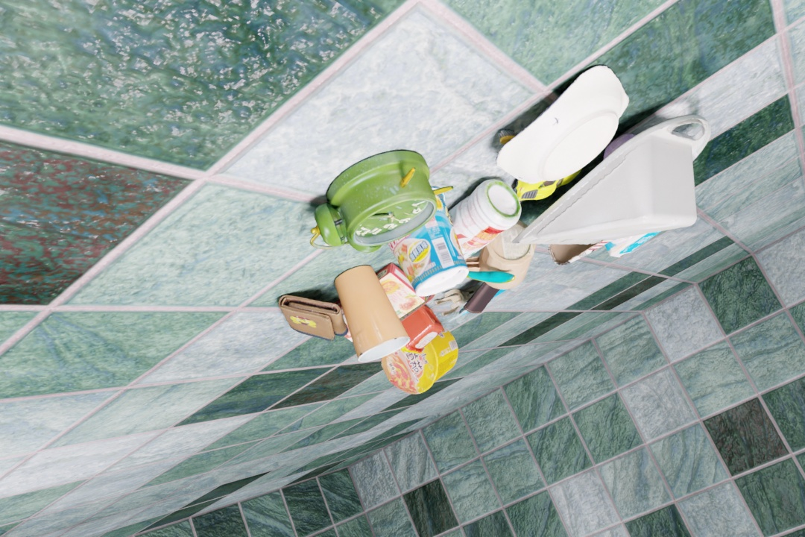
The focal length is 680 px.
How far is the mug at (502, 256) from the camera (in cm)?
107.8
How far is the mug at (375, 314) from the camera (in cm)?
97.3
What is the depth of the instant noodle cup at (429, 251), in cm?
84.1
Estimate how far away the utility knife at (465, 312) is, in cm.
135.1
